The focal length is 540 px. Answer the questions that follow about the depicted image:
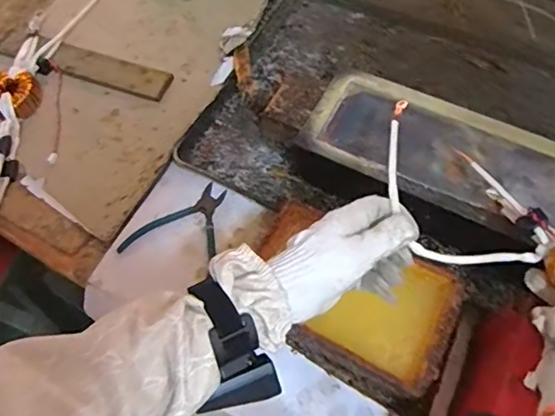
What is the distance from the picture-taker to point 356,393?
598 mm

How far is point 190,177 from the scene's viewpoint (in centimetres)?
70.7

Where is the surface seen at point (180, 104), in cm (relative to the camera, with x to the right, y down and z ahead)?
(-14.8, -15.7, 80.0)

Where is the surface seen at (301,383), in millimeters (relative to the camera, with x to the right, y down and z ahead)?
(22, 182, 593)

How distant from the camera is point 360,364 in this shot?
546 millimetres

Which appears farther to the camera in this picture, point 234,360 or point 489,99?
point 489,99

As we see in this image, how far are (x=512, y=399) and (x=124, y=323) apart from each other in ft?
1.06

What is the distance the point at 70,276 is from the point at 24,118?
0.27m

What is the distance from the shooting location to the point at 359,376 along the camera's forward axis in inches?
23.10

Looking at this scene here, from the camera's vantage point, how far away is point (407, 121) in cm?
65.1

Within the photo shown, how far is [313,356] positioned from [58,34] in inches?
25.31

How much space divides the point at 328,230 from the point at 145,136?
0.42 m

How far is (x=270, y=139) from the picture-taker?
2.436 ft

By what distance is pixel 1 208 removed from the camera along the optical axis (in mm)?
708

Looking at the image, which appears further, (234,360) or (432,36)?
(432,36)

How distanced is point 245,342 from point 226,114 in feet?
1.41

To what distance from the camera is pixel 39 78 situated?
2.662 feet

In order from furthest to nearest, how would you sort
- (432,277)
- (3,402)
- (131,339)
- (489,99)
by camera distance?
(489,99) → (432,277) → (131,339) → (3,402)

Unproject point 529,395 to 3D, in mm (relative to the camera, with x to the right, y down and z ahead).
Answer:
(199, 149, 479)

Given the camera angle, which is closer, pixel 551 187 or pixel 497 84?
pixel 551 187

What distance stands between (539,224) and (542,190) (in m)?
0.11

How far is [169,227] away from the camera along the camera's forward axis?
0.68 metres

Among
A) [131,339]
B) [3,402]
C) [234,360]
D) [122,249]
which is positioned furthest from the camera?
[122,249]
